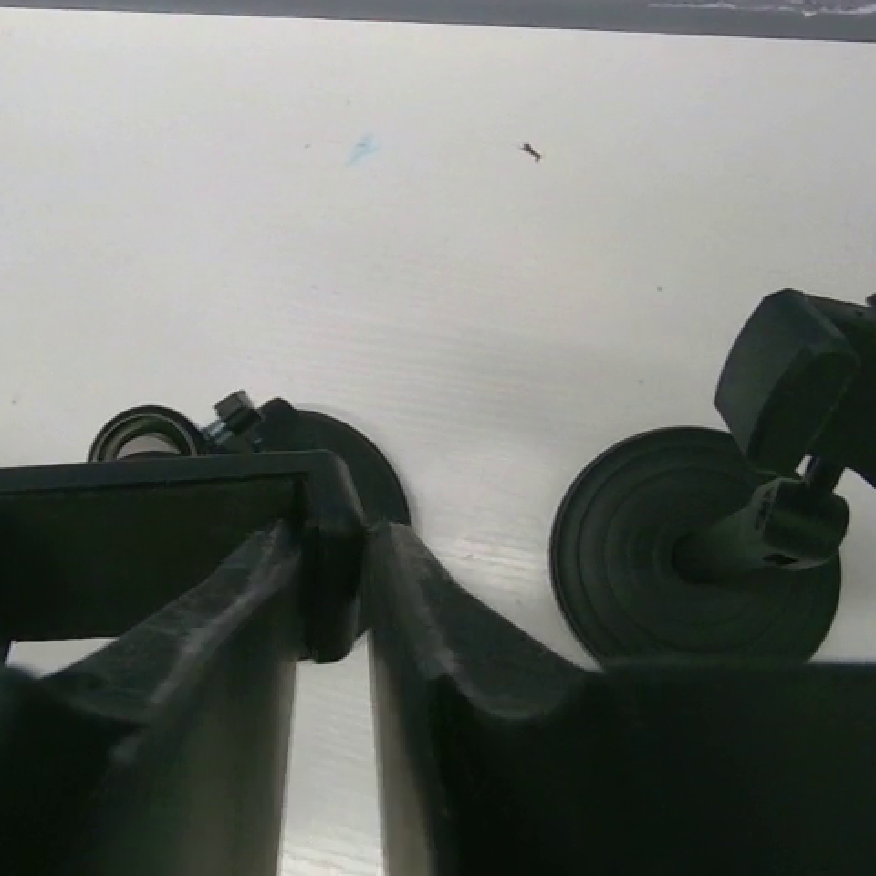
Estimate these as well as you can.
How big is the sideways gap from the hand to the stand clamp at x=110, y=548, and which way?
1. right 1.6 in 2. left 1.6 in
2. left 1.6 in
